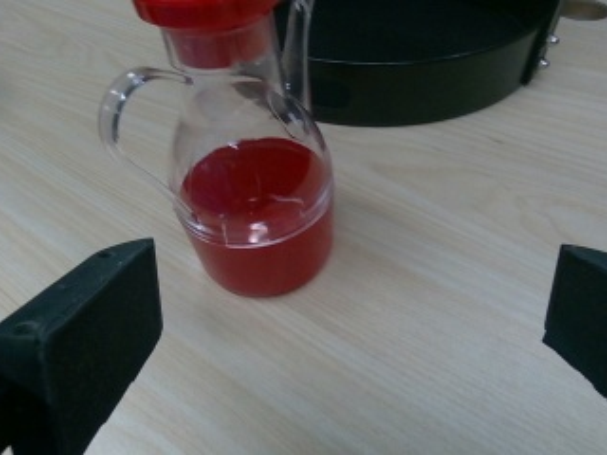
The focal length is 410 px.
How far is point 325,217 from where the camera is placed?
163 millimetres

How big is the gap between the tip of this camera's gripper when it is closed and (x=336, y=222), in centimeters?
9.2

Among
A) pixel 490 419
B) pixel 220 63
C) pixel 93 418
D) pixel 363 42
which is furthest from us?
pixel 363 42

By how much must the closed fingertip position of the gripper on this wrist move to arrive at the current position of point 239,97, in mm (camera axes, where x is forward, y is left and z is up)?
(10, 30, 45)

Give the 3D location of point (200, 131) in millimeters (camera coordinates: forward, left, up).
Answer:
(131, 32, 30)

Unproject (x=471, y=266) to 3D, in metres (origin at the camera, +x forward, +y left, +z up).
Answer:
(0.181, -0.075, -0.017)

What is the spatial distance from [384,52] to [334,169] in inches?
5.57

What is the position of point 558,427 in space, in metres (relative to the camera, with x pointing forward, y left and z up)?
(0.135, -0.086, -0.067)

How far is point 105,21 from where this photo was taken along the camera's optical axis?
0.40 m

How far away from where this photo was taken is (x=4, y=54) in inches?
14.42

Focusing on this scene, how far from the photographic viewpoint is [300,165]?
0.474ft

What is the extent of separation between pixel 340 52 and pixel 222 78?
232mm

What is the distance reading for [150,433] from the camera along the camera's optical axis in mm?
145

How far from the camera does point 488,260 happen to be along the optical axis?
7.17 inches

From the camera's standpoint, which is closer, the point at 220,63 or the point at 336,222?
the point at 220,63

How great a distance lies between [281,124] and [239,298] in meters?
0.08

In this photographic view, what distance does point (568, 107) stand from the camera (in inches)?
10.01

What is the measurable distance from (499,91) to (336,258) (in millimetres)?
161

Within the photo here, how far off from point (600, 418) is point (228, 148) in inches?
6.05

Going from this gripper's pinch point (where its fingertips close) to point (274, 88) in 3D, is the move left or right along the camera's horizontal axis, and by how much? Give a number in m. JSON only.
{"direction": "left", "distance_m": 0.021}

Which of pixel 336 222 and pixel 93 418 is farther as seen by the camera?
pixel 336 222

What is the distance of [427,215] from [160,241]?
133 mm

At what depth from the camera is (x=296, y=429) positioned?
5.60 inches

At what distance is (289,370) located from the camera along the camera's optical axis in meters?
0.16

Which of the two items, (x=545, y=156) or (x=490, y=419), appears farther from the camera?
(x=545, y=156)

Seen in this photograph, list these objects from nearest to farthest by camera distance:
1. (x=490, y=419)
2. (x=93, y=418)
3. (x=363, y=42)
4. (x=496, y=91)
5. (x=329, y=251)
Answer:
(x=93, y=418) → (x=490, y=419) → (x=329, y=251) → (x=496, y=91) → (x=363, y=42)

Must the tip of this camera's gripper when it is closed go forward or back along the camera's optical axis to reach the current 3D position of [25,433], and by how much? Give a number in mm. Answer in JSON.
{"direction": "back", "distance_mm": 54}
